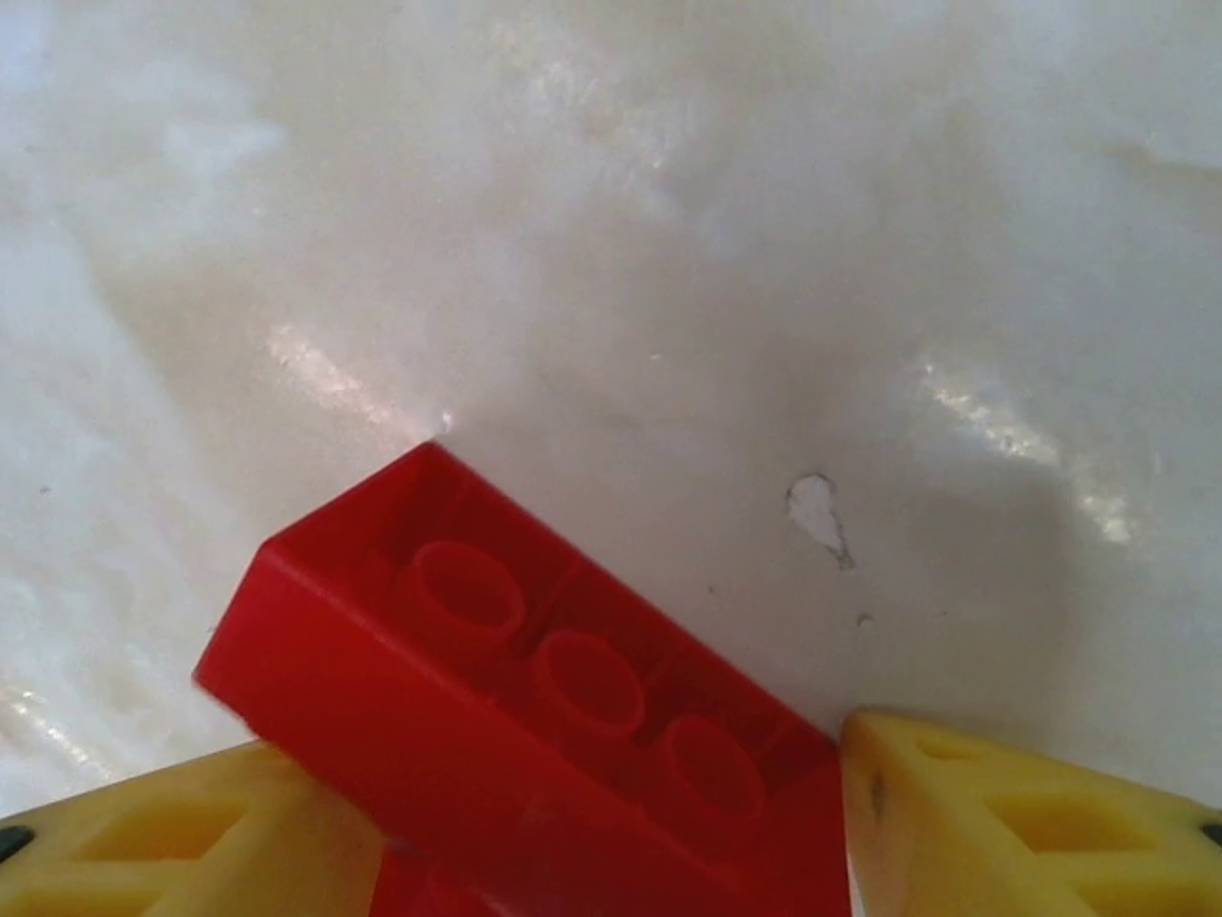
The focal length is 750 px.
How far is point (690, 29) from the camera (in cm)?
7.3
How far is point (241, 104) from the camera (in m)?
0.085
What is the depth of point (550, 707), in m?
0.067
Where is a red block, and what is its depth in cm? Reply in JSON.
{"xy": [461, 673], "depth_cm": 6.5}
